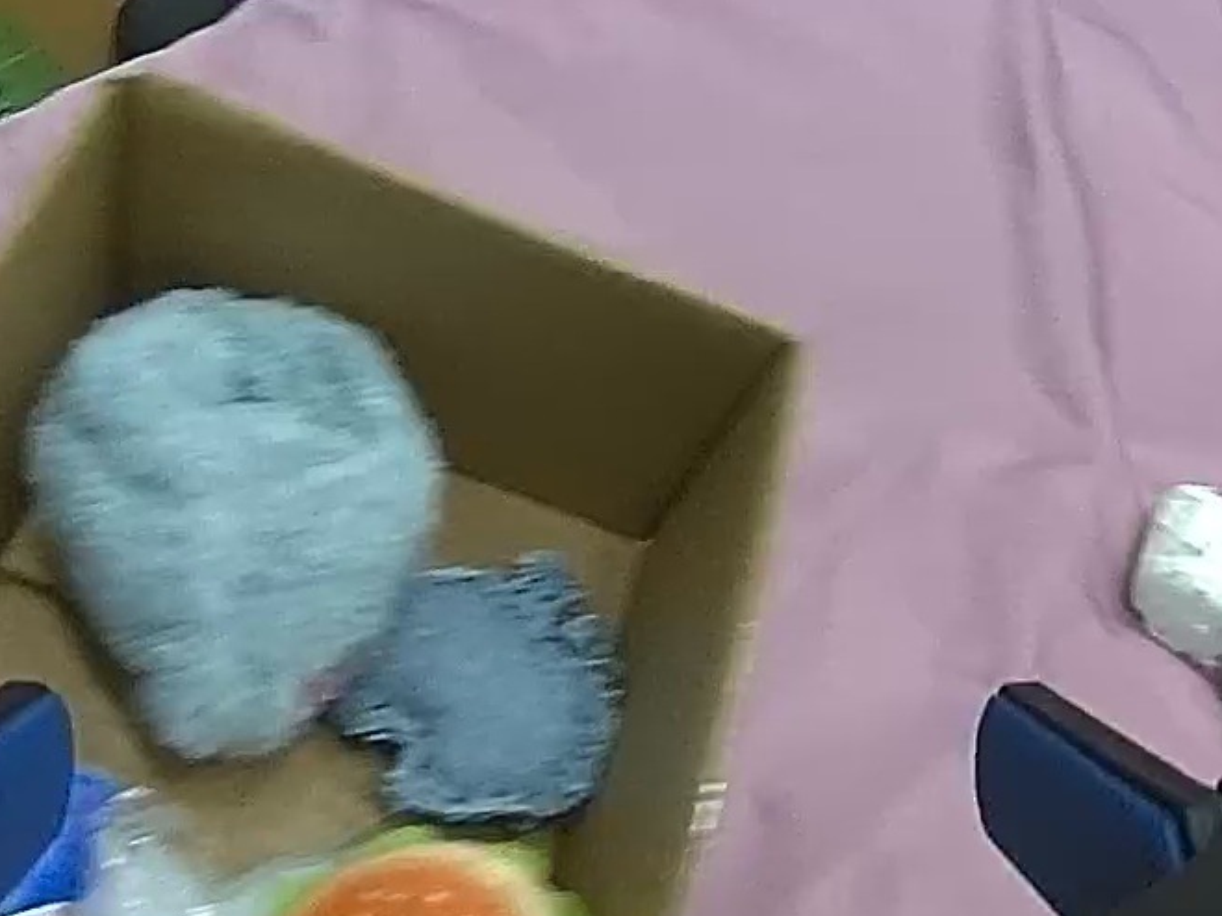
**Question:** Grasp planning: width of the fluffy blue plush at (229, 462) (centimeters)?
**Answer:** 7.8

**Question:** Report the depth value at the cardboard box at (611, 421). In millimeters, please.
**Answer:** 308

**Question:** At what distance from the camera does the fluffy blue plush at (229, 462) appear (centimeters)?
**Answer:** 24.6

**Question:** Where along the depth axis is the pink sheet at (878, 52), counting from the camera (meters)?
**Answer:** 0.470

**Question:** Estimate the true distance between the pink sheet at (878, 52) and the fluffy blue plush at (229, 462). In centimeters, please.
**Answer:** 31.3

